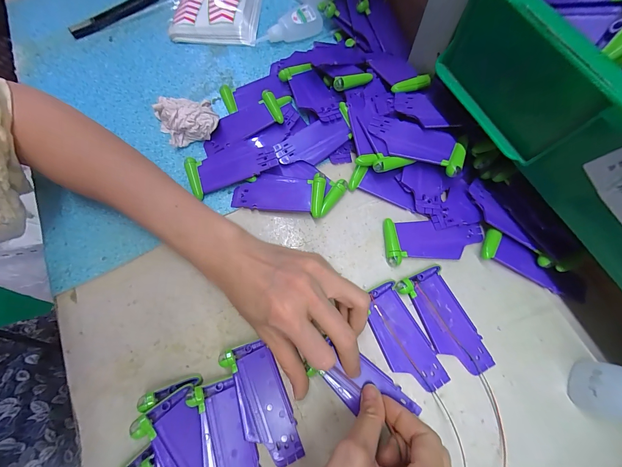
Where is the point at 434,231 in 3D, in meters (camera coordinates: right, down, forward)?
(0.114, -0.002, 0.253)

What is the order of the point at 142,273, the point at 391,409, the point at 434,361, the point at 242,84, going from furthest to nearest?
the point at 242,84, the point at 142,273, the point at 434,361, the point at 391,409

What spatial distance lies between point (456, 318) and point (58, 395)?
0.405 meters

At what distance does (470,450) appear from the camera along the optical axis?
20.5cm

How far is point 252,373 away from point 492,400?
0.191 metres

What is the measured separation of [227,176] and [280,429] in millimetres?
223

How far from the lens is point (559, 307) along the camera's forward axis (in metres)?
0.233

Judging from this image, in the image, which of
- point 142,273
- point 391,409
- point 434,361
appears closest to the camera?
point 391,409

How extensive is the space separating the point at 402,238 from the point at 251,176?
0.156 meters

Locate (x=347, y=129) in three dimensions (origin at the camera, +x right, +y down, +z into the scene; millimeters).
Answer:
(38, -107, 280)

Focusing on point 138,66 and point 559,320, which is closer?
point 559,320

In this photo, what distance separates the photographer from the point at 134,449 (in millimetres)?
212

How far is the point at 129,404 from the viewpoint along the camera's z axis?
22.1cm

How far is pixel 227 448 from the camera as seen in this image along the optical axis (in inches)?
7.97

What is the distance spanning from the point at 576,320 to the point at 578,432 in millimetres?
83

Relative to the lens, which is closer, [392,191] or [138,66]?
[392,191]

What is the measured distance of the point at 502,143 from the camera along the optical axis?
0.681 ft

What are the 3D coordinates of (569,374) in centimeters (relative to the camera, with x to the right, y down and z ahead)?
(20.5, 11.2, 21.6)

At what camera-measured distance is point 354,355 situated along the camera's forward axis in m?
0.192

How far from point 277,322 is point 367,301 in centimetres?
6.8

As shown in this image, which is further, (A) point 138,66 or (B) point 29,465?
(A) point 138,66

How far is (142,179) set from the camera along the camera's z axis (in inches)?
8.86

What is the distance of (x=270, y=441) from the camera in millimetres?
206
